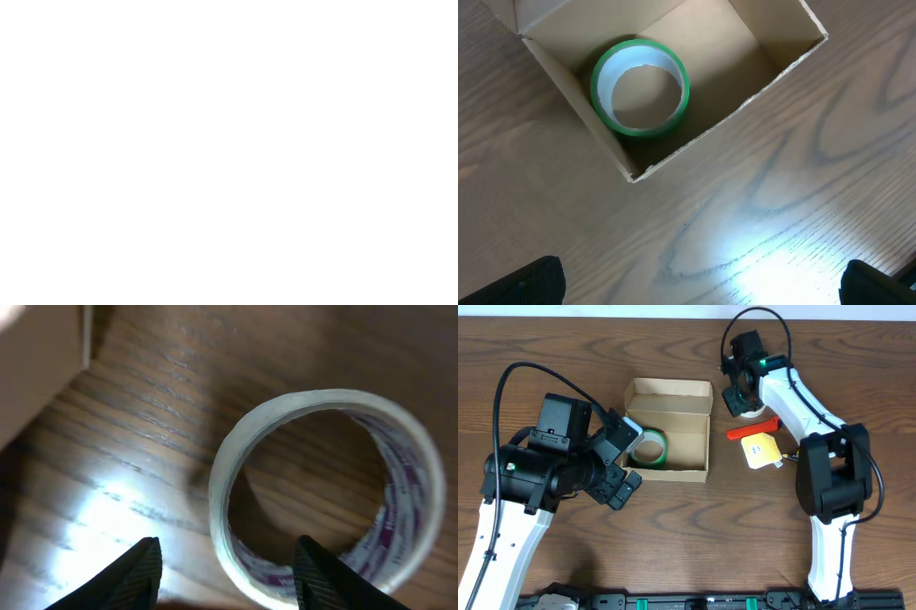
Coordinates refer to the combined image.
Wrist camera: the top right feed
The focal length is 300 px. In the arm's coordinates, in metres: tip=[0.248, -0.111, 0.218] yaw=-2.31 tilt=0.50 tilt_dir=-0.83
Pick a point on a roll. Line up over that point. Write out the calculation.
Roll: pixel (641, 87)
Going straight down, the gripper lands at: (688, 207)
Gap right in the image ~ -0.051 m
Gap up in the image ~ 0.128 m
Image right, in the arm's axes = (cos(yaw), sin(yaw)) = (cos(-2.31), sin(-2.31)) = (-0.674, -0.739)
Image up, in the arm's axes = (-sin(yaw), cos(yaw)) = (0.739, -0.674)
Move = gap right * image right + gap up * image up = -0.051 * (-0.674, -0.739) + 0.128 * (0.739, -0.674) = (0.129, -0.049) m
New position = tip + move = (0.248, -0.111) + (0.129, -0.049) = (0.377, -0.160) m
Length of the move = sqrt(0.129**2 + (-0.049)**2) = 0.138 m
Lined up before the move (within 0.02 m)? 0.138 >= 0.02, so no
